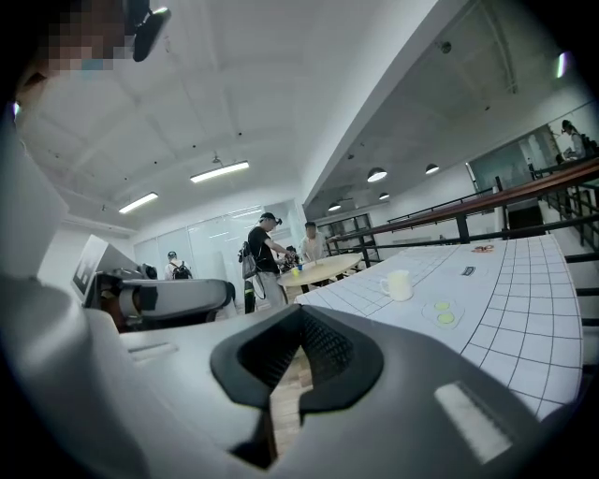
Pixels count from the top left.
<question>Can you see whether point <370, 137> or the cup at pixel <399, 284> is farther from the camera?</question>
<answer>Looks like point <370, 137>.</answer>
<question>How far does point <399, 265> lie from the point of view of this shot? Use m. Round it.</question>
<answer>I'd estimate 0.75 metres.</answer>
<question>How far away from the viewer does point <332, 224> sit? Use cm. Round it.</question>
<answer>Close to 593 centimetres.</answer>
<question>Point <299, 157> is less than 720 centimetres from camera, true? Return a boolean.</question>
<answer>True</answer>
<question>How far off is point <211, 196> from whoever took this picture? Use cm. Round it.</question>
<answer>I'd say 340 centimetres.</answer>
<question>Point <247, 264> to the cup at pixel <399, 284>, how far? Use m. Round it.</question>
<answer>My estimate is 1.28 metres.</answer>
